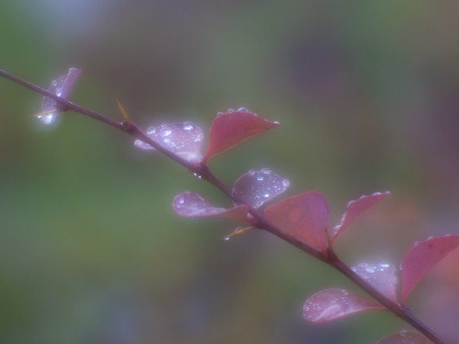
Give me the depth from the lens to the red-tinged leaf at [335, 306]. 152 mm.
